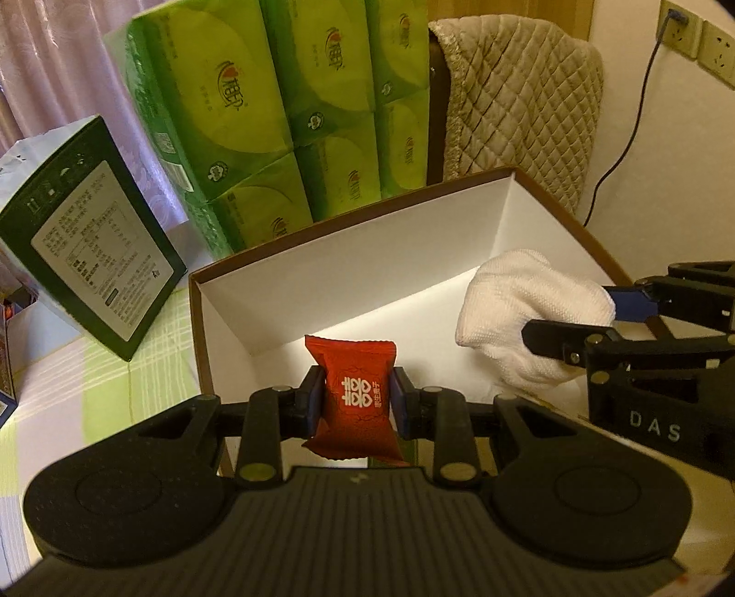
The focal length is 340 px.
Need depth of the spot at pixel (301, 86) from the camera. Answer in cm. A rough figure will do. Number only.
21
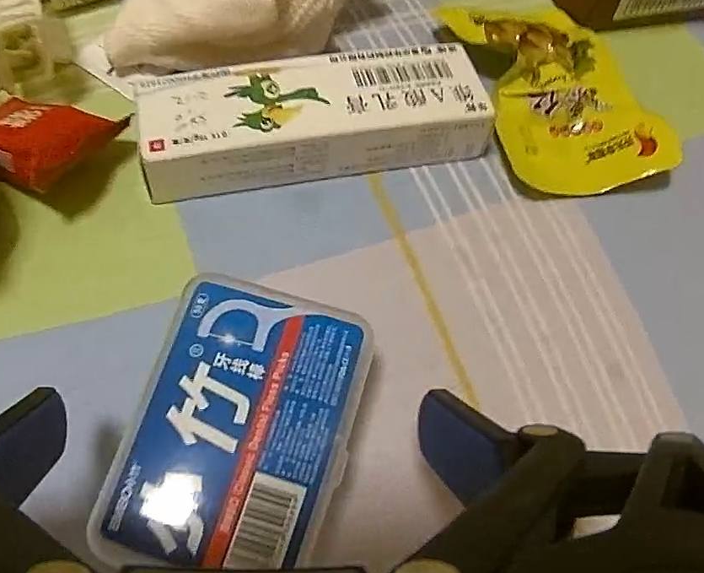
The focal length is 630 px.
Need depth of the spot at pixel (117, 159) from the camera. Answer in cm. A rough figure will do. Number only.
22
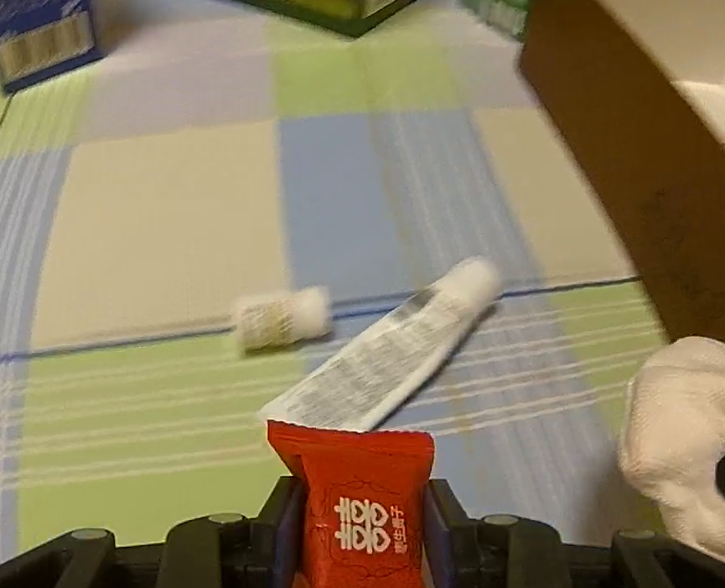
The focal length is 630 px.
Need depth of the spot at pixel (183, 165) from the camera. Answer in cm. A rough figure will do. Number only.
40
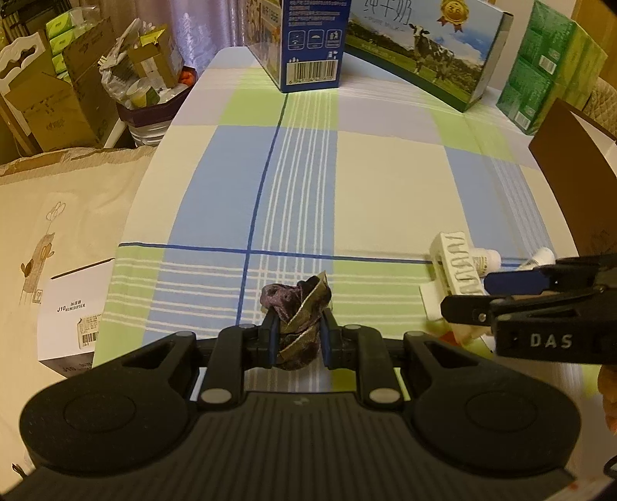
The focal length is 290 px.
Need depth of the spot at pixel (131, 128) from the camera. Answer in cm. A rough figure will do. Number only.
81
